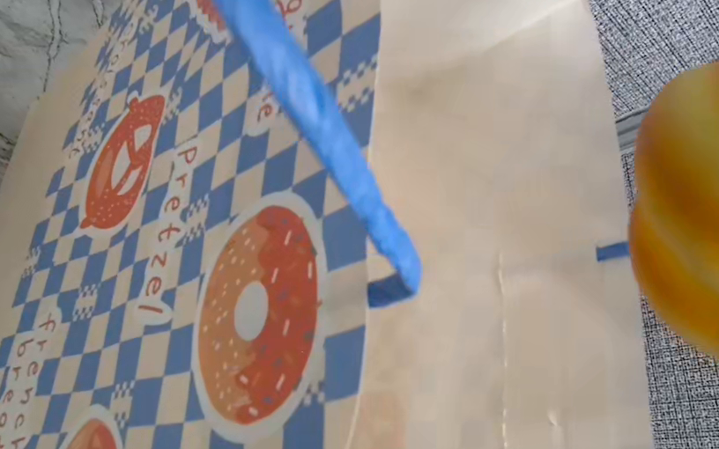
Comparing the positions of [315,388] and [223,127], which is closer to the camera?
[315,388]

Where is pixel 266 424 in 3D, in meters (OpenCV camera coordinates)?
(-0.016, 0.032, 0.098)

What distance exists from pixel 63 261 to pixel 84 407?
2.61 inches

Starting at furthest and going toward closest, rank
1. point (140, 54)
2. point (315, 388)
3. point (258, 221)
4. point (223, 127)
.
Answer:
point (140, 54), point (223, 127), point (258, 221), point (315, 388)

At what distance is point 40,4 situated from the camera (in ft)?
1.162

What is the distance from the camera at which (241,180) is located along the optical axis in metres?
0.132

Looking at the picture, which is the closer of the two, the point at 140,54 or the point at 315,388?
the point at 315,388

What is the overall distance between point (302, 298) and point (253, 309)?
0.046 ft

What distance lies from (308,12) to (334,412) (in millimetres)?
82

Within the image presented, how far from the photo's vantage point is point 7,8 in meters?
0.337

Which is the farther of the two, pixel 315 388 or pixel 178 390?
pixel 178 390

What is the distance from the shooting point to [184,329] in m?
0.127

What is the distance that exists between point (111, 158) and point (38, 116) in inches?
5.42

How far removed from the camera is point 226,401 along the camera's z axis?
0.108m

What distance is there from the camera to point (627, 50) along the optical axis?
33.00 inches

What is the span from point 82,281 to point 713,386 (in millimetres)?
852

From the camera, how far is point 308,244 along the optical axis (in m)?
0.106

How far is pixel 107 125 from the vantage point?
0.707 feet

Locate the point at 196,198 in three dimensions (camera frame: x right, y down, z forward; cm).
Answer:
(-4.1, -0.6, 14.5)

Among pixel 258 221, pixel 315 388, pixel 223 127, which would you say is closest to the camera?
pixel 315 388

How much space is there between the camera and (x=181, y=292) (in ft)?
0.439

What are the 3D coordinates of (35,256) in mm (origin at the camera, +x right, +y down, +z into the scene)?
(-129, 12, 219)

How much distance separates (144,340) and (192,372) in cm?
2.6
